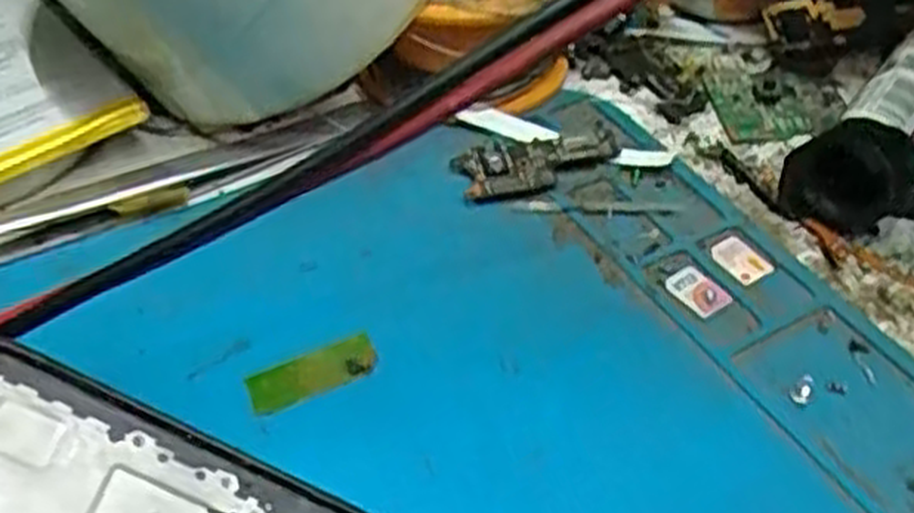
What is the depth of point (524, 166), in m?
0.224
